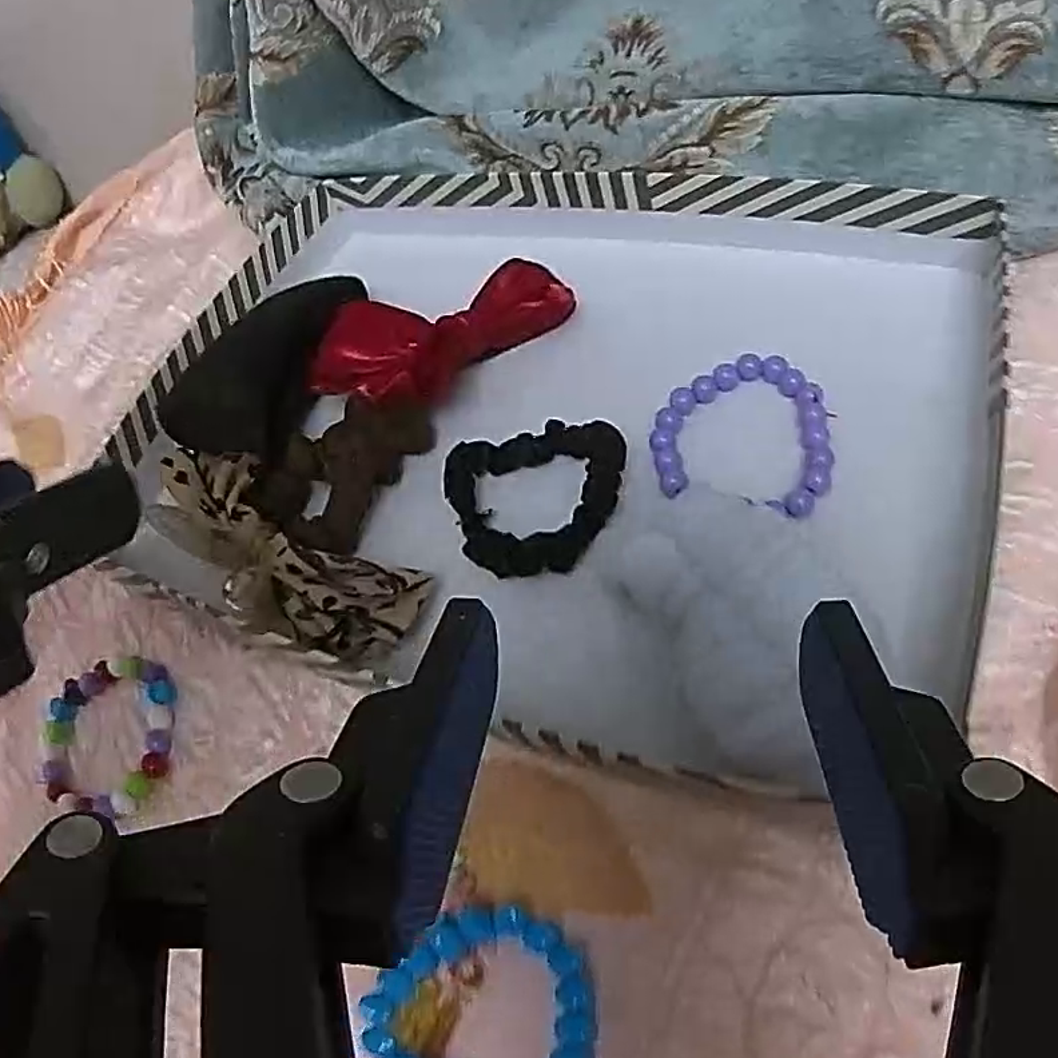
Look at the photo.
depth from camera for the black scrunchie
Measure in cm.
around 25.5 centimetres
To grasp the black scrunchie, what opening width is needed? Measure in cm.
around 5.7 centimetres
